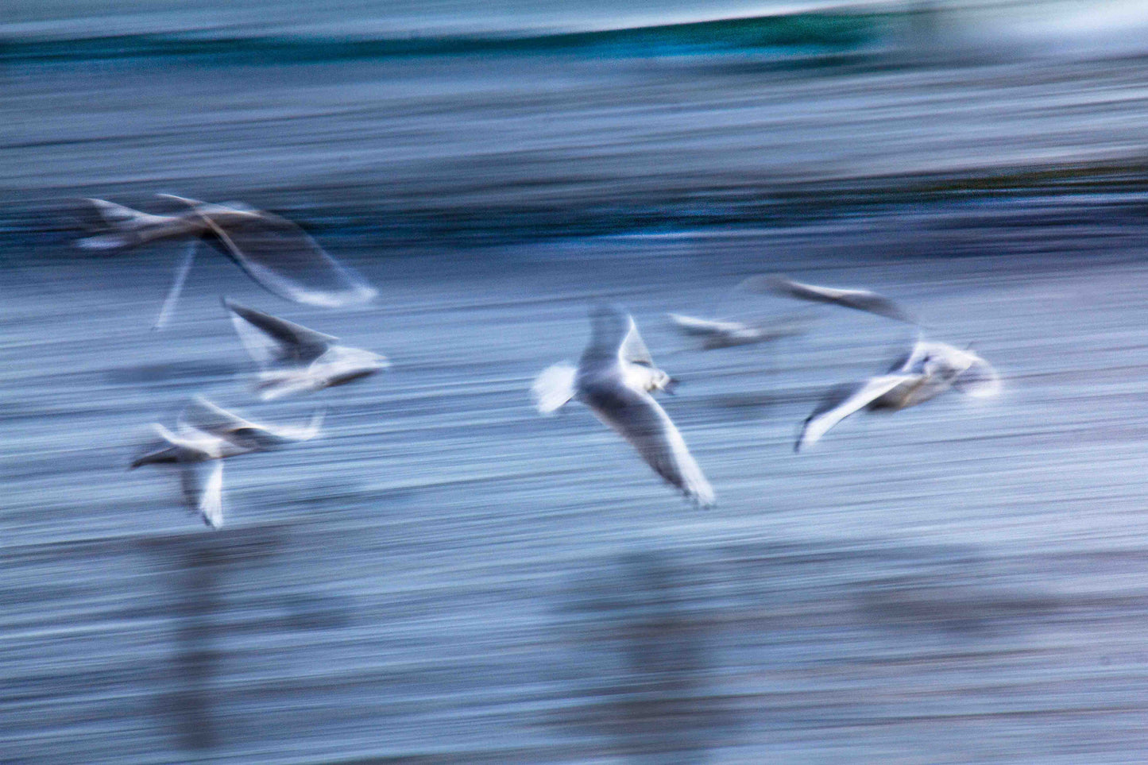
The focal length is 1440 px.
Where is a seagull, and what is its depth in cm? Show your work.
Location: (237, 242)
Edges: (88, 201), (376, 291)
Span in the image = sqrt((376 - 88)^2 + (291 - 201)^2) = 302 px
Real span: about 70.0 cm
Depth = focal length * real span / span in the image = 1440 * 70.0 / 302 = 333.8 cm
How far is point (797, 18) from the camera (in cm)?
356.9
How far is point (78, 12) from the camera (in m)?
3.544
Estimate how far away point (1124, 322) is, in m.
3.242
